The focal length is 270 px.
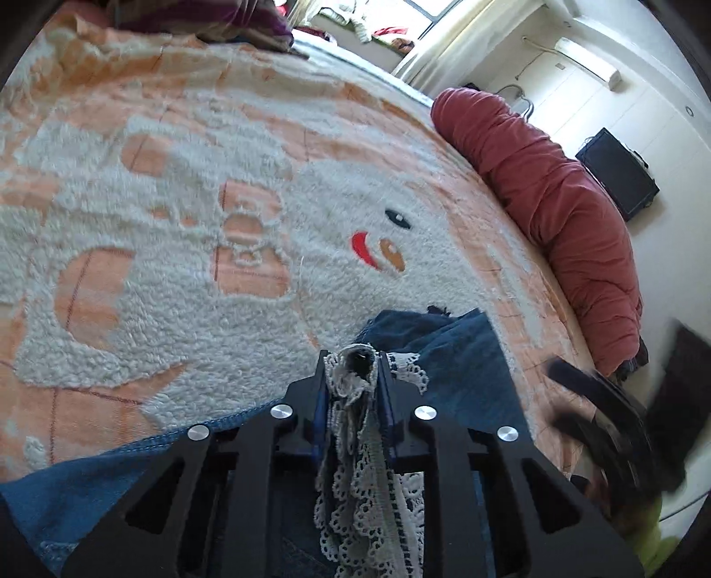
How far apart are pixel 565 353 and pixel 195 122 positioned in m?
0.604

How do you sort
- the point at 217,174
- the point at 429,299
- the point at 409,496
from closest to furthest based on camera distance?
the point at 409,496 → the point at 217,174 → the point at 429,299

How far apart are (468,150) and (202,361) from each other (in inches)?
33.91

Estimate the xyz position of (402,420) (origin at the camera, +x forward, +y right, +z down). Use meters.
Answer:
(0.075, 0.015, 0.039)

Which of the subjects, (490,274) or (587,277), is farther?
(587,277)

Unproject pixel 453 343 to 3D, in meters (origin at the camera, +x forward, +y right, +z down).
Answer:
(0.162, 0.064, 0.032)

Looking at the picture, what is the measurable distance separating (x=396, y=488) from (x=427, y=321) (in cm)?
10.8

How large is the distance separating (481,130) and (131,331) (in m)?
0.876

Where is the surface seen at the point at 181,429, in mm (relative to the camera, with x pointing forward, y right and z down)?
(86, -71, 56)

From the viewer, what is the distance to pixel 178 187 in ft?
0.490

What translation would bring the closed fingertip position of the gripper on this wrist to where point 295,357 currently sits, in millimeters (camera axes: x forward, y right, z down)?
(7, -30, -1)

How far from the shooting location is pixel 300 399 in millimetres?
84

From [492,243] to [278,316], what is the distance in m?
0.410

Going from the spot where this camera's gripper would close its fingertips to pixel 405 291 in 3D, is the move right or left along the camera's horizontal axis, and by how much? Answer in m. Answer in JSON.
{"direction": "right", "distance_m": 0.042}

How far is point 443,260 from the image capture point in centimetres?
27.9

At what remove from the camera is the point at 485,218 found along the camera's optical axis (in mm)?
483

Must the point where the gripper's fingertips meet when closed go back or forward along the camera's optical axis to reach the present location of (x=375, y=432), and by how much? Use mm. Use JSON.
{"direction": "back", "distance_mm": 33}

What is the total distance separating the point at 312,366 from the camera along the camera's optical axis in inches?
5.50

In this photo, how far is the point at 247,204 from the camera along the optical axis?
17.6cm

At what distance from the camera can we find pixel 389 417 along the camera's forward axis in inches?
3.02

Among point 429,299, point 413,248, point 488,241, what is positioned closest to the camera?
point 429,299

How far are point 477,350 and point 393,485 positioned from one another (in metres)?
0.114

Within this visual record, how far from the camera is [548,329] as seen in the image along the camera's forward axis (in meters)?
0.372

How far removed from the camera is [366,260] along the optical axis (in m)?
0.210

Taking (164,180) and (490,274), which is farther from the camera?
(490,274)

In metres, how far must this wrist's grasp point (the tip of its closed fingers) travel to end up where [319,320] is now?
0.038

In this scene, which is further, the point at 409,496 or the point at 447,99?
the point at 447,99
